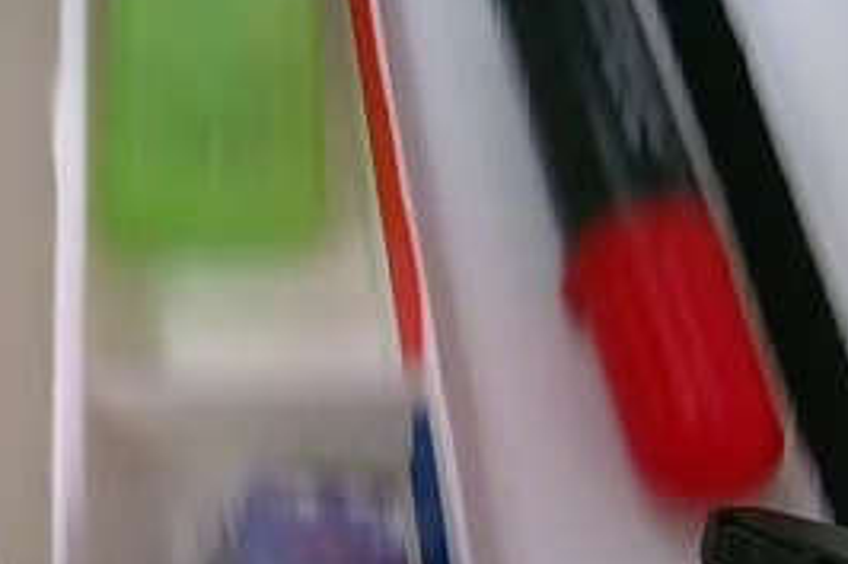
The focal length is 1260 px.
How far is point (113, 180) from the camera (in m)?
0.143
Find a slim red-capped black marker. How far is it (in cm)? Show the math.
Position in the image: (651, 294)
Edges: (541, 152), (667, 106)
Apparent size = √((667 − 541)² + (152 − 106)²) = 134 px
True size ≈ 1.6 cm
Distance = focal length × true size ÷ apparent size = 1260 × 1.6 ÷ 134 = 15.0 cm
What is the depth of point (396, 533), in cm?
12.3
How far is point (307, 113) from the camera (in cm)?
14.7
